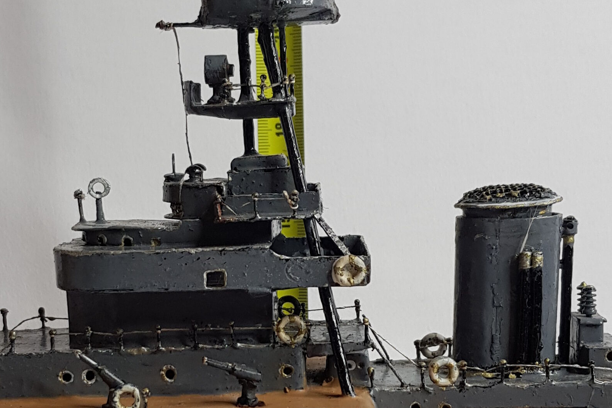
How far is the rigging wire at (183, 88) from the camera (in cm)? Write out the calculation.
Edges: (175, 27), (190, 165)
Physical span ≈ 3.3 cm
Span in the image = √((190 - 175)² + (165 - 27)²) = 139 px
Focal length ≈ 1170 px
Depth = focal length × physical span / span in the image = 1170 × 3.3 / 139 = 27.8 cm
